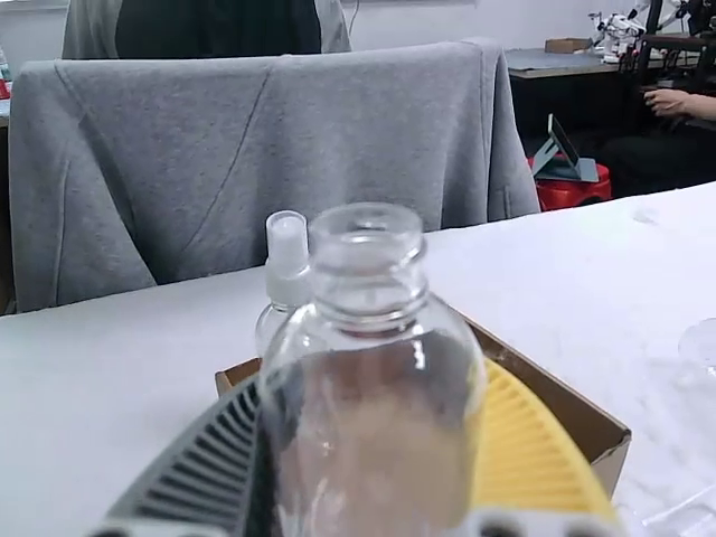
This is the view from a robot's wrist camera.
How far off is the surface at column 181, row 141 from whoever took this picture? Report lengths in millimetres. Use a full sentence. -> The surface at column 181, row 141 lies at roughly 418 mm from the camera.
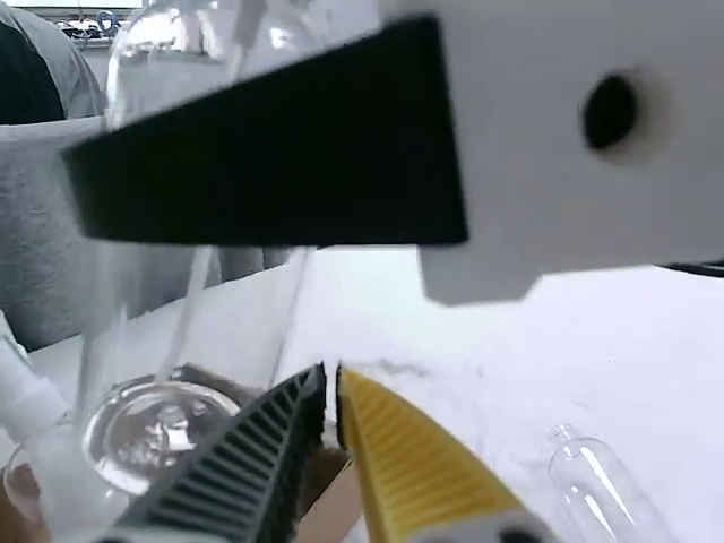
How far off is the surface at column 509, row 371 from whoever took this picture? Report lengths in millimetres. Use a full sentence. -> The surface at column 509, row 371 lies at roughly 416 mm from the camera.
